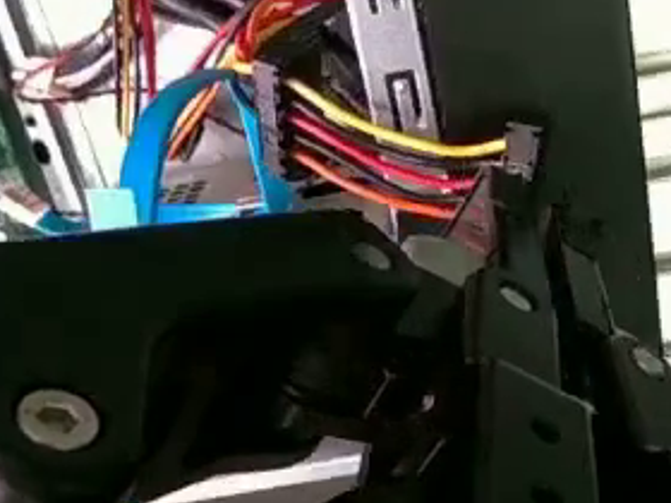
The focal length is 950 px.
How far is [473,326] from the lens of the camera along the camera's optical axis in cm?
11.1

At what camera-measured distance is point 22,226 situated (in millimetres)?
357

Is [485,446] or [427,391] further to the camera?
[427,391]

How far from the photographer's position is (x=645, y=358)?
12.6 cm

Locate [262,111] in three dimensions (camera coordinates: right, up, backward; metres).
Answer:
(-0.013, 0.025, -0.177)

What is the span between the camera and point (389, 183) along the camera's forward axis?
0.175 metres

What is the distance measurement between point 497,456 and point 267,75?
0.103m

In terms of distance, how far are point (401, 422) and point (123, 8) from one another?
0.621 ft

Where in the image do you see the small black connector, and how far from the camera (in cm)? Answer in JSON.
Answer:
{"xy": [523, 147], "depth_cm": 16.5}

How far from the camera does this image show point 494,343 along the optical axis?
0.357ft

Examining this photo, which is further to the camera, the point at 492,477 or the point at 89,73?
the point at 89,73

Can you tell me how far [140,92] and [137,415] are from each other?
0.697 feet

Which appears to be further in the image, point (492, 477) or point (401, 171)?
point (401, 171)

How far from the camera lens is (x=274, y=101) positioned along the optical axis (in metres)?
0.174

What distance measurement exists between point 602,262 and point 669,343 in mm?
219

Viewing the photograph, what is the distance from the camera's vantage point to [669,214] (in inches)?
14.09

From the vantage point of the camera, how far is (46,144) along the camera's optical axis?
35.4cm

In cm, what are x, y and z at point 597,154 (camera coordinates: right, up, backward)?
(4.9, 1.8, -17.4)
